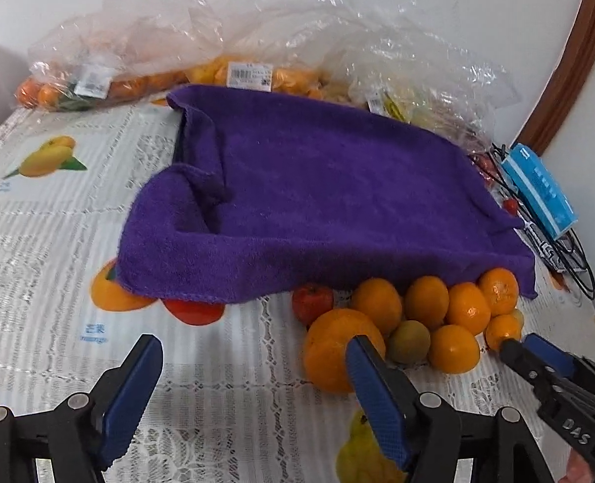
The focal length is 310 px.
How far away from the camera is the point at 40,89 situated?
220 millimetres

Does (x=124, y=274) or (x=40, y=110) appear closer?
(x=124, y=274)

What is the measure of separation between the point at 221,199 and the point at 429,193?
22.4cm

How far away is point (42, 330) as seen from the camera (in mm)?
118

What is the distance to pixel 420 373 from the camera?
0.568ft

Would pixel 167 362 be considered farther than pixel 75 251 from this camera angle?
No

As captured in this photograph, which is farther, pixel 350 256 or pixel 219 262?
pixel 350 256

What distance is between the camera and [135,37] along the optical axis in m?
0.211

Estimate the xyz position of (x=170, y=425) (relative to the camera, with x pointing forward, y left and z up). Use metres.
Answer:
(0.116, 0.058, -0.088)

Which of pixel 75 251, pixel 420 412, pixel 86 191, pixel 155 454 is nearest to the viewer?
pixel 420 412

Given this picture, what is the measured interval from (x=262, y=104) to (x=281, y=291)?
0.203 m

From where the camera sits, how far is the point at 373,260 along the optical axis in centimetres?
17.9

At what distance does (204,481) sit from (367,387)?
0.300ft

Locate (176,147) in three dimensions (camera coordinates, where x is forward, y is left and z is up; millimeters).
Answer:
(193, 82, 67)

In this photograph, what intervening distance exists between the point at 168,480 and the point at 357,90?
1.324ft

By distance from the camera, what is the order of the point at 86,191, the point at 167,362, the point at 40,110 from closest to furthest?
the point at 167,362, the point at 86,191, the point at 40,110

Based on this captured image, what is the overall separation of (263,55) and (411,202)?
236 mm

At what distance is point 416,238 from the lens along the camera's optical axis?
24.9cm

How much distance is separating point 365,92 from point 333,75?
0.143ft

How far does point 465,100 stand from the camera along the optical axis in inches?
12.37

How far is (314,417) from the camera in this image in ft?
0.457

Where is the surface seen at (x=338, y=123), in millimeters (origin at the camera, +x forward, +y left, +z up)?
(319, -49, 131)

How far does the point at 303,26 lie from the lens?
0.270 metres
